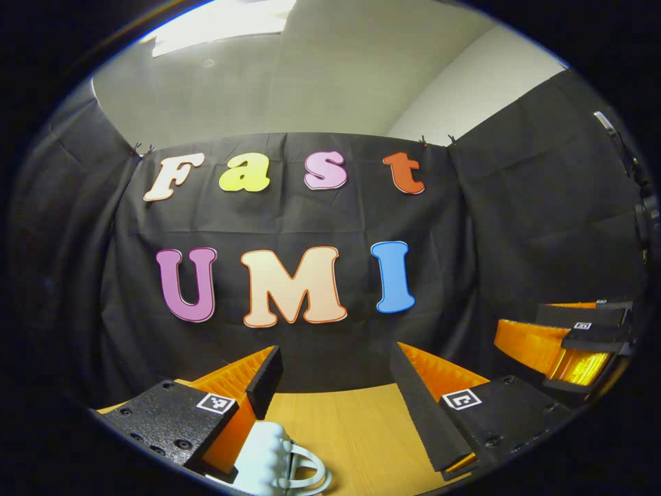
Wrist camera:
Of the pair pixel 401,288 and pixel 255,117, the one farther out is pixel 255,117.
Seen from the camera, pixel 292,242 lies further off than pixel 333,412 by about 31.8 cm.
In camera coordinates, pixel 350,338 has a depth of 68.4 cm.
The distance from the camera to pixel 429,253 comes out to 80.7 cm.
